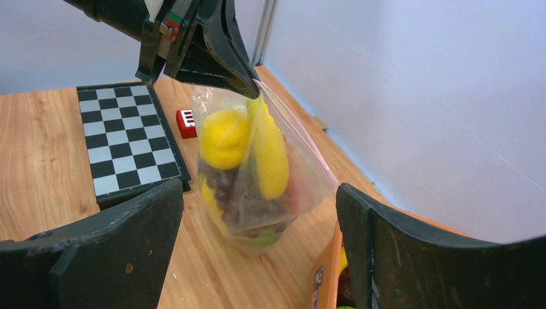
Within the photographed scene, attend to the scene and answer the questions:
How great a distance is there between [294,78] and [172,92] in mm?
363

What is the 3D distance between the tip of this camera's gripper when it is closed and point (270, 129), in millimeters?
114

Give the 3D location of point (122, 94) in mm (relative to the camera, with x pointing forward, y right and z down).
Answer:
(624, -337, -132)

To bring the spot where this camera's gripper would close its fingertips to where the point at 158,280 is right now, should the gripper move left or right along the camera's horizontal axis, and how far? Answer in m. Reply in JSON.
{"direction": "left", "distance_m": 0.042}

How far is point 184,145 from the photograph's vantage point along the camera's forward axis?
2.038 ft

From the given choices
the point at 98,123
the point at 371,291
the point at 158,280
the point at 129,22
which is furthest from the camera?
the point at 98,123

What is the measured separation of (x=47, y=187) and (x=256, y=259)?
0.390 m

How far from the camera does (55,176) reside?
1.632ft

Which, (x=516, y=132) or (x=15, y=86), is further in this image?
(x=15, y=86)

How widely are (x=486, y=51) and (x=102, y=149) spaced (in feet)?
2.291

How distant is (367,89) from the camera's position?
0.657m

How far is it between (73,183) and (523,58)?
0.778 meters

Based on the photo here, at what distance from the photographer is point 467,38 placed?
1.549ft

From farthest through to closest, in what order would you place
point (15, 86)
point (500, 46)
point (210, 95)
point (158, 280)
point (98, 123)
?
point (15, 86)
point (98, 123)
point (500, 46)
point (210, 95)
point (158, 280)

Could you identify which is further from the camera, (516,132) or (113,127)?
(113,127)

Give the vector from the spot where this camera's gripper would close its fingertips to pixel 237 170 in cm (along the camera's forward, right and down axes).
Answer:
(16.3, -3.1, 0.2)

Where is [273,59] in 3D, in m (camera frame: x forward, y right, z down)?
(0.914, 0.012, -0.309)

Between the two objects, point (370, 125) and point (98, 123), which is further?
point (370, 125)

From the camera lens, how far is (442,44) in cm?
50.4

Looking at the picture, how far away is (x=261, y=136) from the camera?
0.264 metres

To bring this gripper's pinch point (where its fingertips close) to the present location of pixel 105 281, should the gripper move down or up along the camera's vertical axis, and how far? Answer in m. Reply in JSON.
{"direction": "down", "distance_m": 0.020}

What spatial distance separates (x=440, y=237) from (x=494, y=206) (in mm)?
572

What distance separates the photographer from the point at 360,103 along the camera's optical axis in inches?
26.97

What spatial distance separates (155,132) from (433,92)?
56.8cm

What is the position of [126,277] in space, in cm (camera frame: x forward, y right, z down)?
(9.1, -4.8, 4.1)

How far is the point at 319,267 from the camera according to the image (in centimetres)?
43.1

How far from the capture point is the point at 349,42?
663 mm
